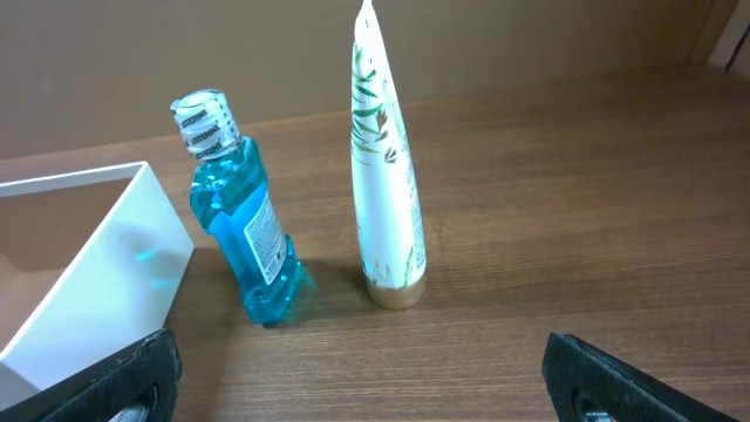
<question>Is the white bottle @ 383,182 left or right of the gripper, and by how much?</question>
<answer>Right by 0.6cm.</answer>
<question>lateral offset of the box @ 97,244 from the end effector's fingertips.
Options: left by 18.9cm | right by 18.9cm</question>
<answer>left by 18.9cm</answer>
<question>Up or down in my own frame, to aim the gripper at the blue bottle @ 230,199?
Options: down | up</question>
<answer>down</answer>
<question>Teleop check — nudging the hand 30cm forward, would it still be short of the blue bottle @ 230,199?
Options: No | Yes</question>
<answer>No</answer>
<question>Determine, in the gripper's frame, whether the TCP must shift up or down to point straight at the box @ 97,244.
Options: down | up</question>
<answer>down</answer>
